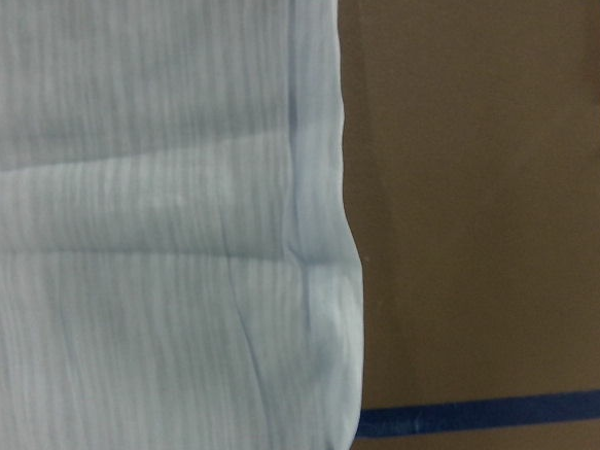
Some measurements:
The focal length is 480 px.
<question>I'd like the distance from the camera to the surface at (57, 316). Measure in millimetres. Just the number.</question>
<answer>159</answer>
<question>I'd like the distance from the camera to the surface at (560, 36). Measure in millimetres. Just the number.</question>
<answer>157</answer>
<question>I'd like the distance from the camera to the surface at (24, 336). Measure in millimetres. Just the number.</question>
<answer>159</answer>
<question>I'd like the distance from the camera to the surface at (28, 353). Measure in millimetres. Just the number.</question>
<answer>159</answer>
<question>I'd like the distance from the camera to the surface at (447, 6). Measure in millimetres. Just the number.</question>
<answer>156</answer>
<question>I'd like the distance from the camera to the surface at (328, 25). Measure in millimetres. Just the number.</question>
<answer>154</answer>
